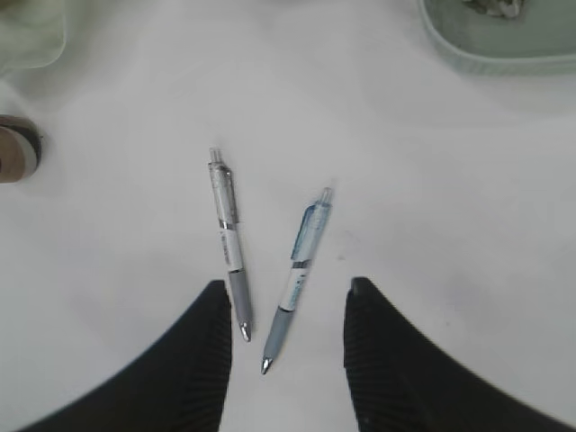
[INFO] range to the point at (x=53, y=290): 39.9 centimetres
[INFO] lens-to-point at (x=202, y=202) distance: 35.1 centimetres
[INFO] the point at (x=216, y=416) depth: 10.2 centimetres
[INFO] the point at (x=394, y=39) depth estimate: 30.2 centimetres
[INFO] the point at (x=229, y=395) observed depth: 35.4 centimetres
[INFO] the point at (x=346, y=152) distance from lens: 31.6 centimetres
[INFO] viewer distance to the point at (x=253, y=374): 34.7 centimetres
